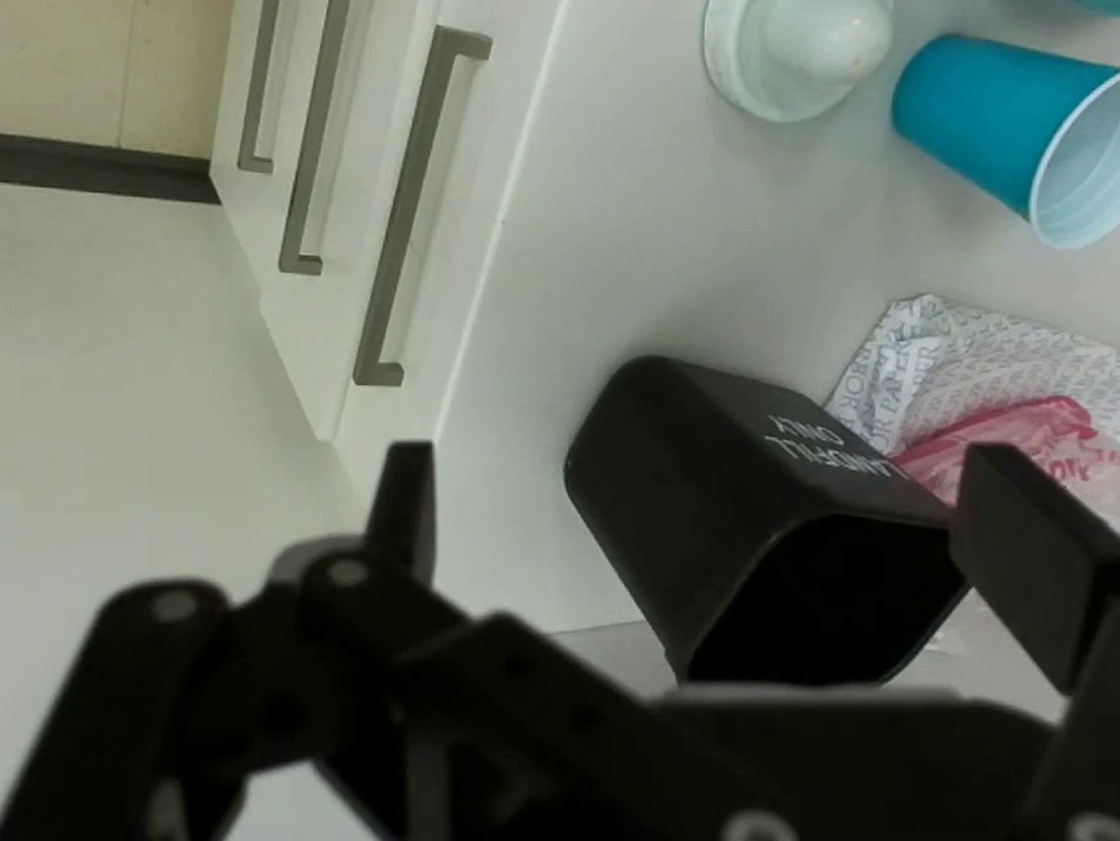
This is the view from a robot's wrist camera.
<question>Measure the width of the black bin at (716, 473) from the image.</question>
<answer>22.6 cm</answer>
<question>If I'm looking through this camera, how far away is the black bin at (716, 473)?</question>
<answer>48.2 cm</answer>
